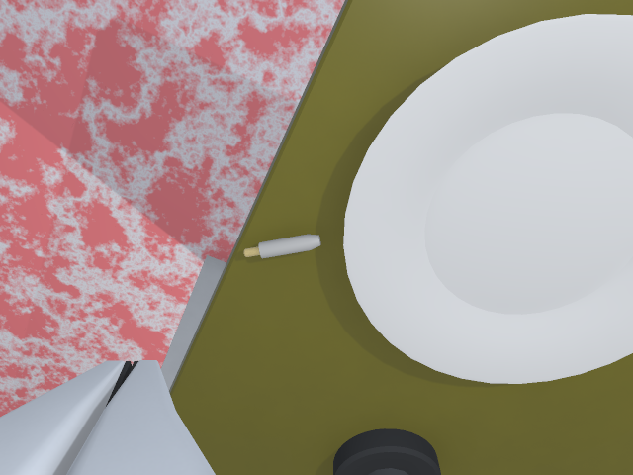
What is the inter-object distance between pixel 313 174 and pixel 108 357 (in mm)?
1052

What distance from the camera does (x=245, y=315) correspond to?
351mm

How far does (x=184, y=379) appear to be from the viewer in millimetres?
382

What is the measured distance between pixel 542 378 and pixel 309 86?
26.0 cm

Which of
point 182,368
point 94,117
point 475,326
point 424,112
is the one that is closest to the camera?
point 424,112

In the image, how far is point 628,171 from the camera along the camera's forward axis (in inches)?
11.47

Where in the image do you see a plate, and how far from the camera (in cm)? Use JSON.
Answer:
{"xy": [505, 208], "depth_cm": 30.4}

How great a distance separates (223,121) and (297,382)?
0.62 meters

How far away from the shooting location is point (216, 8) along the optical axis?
31.66 inches

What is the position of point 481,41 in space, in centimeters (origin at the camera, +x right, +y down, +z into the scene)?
(8.7, -10.4, 26.1)

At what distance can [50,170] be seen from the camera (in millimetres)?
944

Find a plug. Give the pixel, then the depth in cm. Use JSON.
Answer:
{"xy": [285, 246], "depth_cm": 31.2}

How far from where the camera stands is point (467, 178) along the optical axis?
295 mm

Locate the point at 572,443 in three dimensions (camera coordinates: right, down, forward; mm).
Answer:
(213, 172, 411)

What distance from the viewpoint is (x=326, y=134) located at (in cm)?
28.7

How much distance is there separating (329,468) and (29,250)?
87.5cm

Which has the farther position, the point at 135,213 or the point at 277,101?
the point at 135,213

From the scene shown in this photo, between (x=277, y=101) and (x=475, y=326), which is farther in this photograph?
(x=277, y=101)

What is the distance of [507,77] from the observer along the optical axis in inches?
10.16
